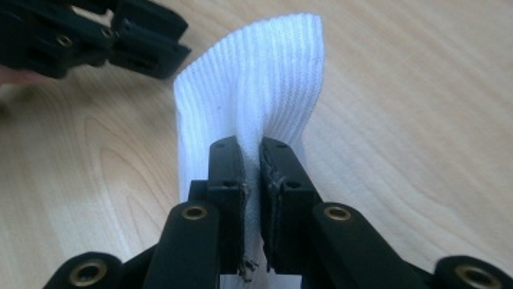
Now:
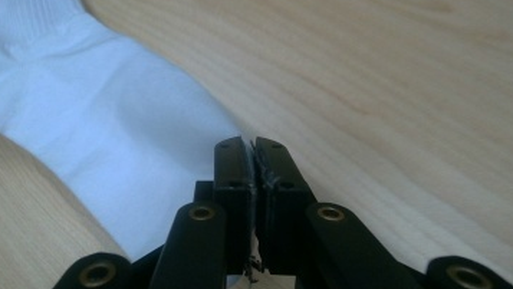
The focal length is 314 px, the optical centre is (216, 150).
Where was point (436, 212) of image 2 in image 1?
out of view
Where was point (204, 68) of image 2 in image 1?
out of view
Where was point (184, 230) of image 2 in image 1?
on the gripper
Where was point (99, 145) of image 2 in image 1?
out of view
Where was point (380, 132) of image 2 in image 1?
out of view
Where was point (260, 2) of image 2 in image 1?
out of view
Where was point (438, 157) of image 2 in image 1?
out of view
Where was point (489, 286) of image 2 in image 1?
on the gripper
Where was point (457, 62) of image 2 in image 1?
out of view
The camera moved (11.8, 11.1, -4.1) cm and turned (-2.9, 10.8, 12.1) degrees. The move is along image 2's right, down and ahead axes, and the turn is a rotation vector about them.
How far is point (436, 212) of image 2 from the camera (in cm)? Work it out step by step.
Match in image 1: out of view, so can't triangulate
Depth ≈ 15.3 cm
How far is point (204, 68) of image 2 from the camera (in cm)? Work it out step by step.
Match in image 1: out of view, so can't triangulate
Depth ≈ 18.9 cm
